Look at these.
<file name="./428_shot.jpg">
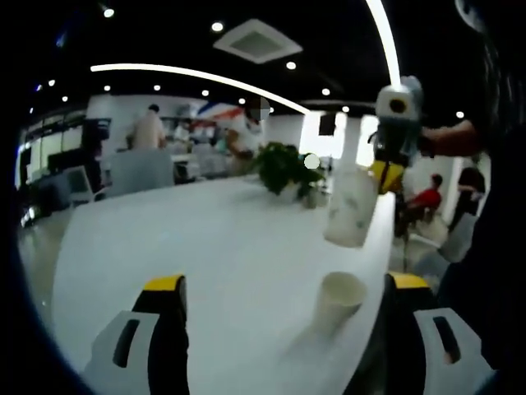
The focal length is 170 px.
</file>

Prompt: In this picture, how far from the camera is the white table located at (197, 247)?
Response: 17.5 in

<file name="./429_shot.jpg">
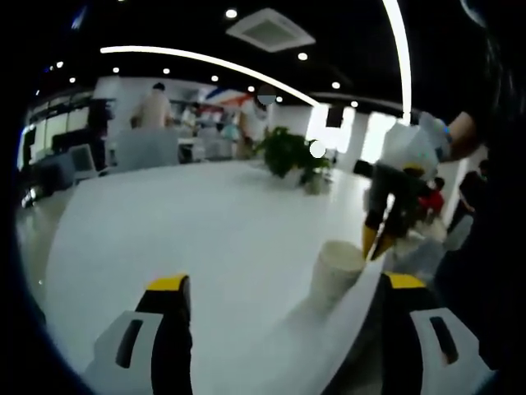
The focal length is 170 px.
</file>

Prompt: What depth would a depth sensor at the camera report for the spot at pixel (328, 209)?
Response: 28.3 in

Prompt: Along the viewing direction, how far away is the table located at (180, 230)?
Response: 15.5 in

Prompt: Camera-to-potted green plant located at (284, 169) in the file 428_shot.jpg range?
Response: 31.5 in

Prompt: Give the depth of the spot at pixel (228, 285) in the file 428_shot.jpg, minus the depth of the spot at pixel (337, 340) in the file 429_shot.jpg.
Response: 5.2 in

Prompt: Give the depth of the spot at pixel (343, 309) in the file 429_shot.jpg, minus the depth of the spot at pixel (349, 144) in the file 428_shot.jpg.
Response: -186.6 in

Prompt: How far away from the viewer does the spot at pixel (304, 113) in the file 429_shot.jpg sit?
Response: 215.5 in

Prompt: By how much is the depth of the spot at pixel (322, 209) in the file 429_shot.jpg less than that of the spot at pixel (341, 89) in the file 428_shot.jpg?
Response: 116.4 in

